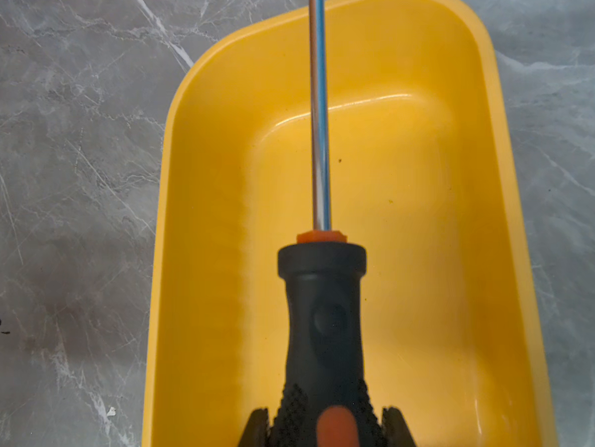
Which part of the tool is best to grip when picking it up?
Its thick, dark handle
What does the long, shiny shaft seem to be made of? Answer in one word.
Metal
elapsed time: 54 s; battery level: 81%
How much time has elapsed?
The elapsed time is 54 seconds.
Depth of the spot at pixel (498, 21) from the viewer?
8 in
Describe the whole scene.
A screwdriver-like tool with a dark grey and orange handle and a shiny shaft is seen above an empty-looking yellow container. The container rests on a grey surface with pale, marble-like veins. Dark gripper tips show at the bottom edge, on either side of the handle.
